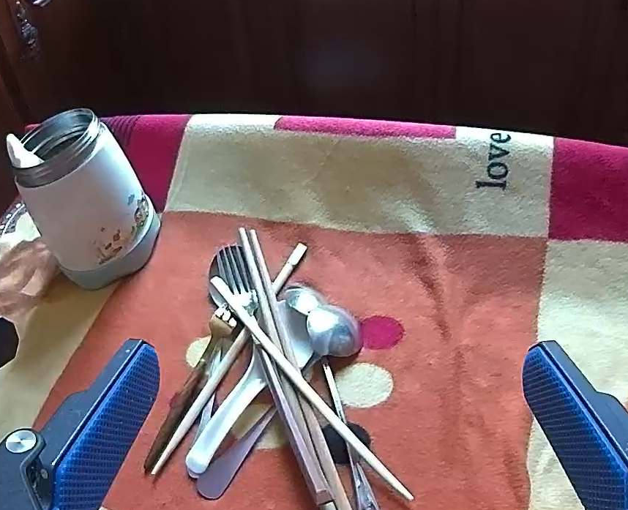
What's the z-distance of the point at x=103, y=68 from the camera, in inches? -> 40.3 inches
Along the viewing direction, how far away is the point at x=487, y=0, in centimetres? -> 78.5 centimetres
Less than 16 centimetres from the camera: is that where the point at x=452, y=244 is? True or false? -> false
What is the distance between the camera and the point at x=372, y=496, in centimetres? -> 23.2 centimetres
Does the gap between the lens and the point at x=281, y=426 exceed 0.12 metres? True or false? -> true
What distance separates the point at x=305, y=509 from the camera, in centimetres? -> 23.3 centimetres
